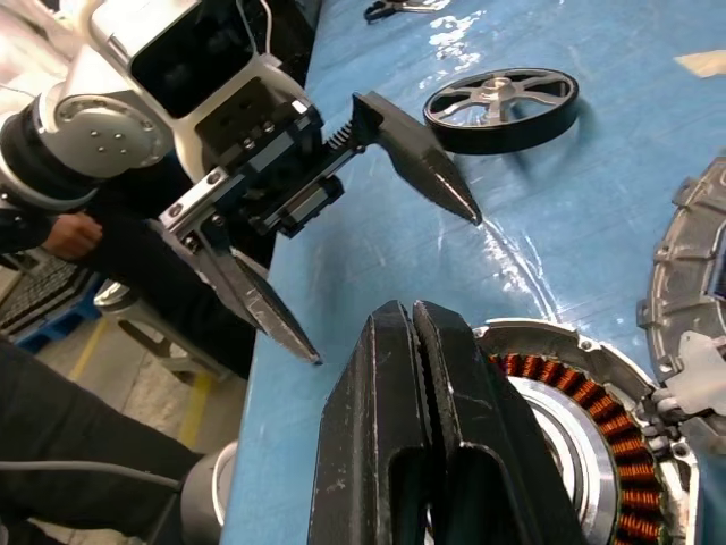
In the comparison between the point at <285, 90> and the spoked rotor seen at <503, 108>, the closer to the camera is the point at <285, 90>.
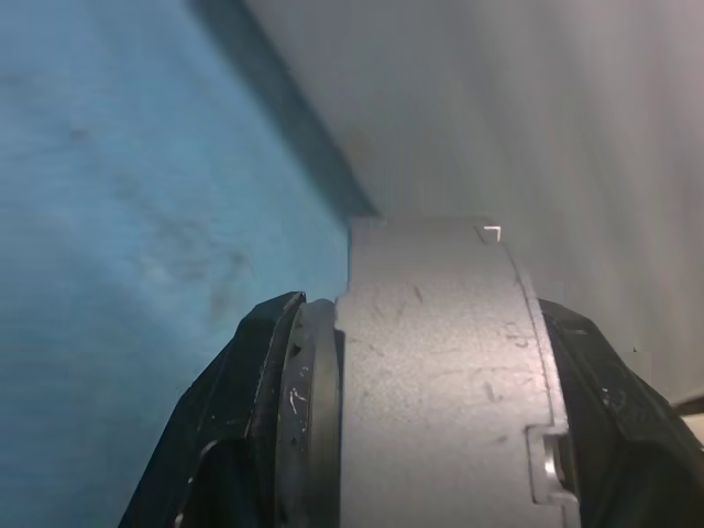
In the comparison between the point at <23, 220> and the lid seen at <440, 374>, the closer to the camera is the lid seen at <440, 374>.
